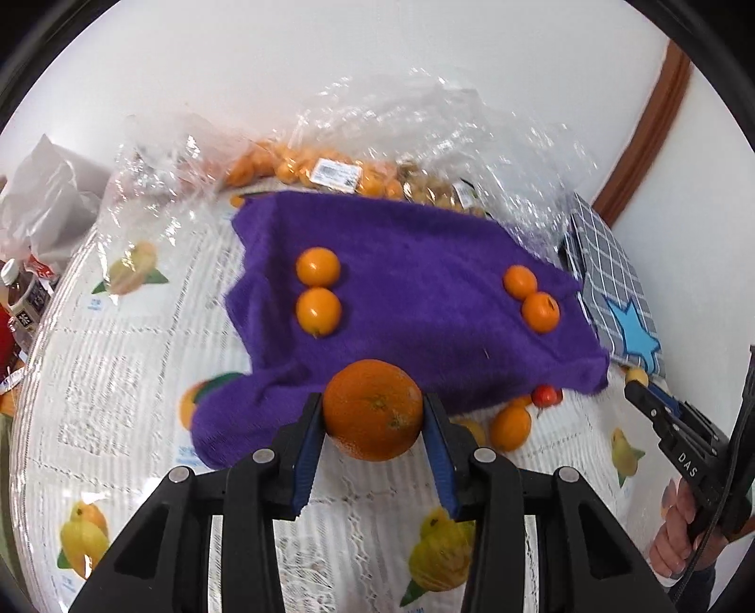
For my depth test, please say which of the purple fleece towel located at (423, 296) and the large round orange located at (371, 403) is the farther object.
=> The purple fleece towel is the more distant one.
